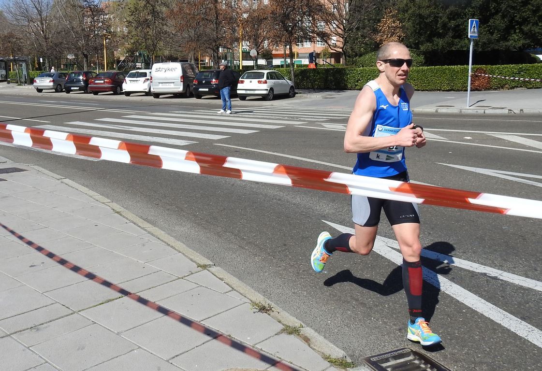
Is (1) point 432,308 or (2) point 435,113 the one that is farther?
(2) point 435,113

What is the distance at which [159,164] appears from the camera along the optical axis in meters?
4.70

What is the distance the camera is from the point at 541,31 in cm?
3086

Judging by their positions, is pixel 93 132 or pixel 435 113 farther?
pixel 435 113

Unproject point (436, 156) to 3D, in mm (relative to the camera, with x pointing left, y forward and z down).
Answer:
(-3045, 9891, -539)

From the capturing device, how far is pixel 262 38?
4844 centimetres

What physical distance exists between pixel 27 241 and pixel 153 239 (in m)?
1.18

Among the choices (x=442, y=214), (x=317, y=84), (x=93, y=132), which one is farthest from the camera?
(x=317, y=84)

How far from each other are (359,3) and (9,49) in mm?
44794

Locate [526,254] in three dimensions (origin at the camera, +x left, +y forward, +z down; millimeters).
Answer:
(-2311, 4852, 622)

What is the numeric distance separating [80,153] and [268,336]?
3.30m

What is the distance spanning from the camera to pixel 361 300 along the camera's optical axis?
4.00 meters

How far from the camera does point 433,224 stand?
5.78 meters

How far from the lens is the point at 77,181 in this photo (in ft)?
27.3

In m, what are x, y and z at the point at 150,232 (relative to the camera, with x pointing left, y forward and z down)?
(1.22, 5.45, 0.47)

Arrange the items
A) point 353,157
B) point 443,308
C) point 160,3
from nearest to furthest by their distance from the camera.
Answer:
point 443,308 < point 353,157 < point 160,3

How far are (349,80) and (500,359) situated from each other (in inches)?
1205

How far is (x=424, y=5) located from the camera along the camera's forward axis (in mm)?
32781

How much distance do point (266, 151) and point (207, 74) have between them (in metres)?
19.1

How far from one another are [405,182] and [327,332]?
43.5 inches

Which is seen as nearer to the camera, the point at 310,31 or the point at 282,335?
the point at 282,335

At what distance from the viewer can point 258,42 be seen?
181ft

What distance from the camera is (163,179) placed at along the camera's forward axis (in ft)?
27.5
